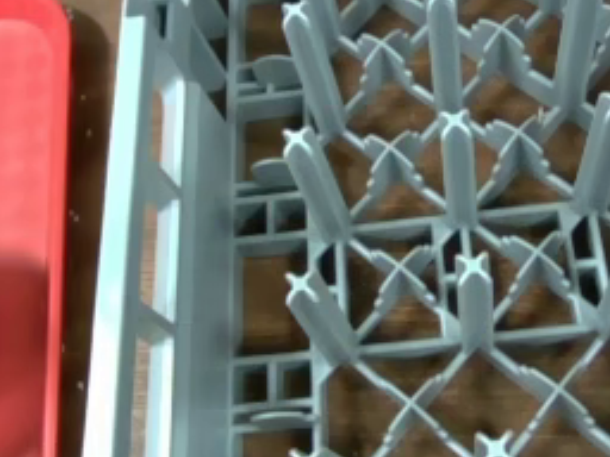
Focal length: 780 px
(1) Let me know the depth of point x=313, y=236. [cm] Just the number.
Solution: 32.8
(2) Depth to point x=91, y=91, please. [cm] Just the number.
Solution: 40.1
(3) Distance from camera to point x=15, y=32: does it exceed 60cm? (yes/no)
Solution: No
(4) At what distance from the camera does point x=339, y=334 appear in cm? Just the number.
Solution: 27.2
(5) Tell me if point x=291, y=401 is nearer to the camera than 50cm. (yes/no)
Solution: Yes
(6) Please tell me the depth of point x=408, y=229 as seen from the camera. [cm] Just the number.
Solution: 32.0
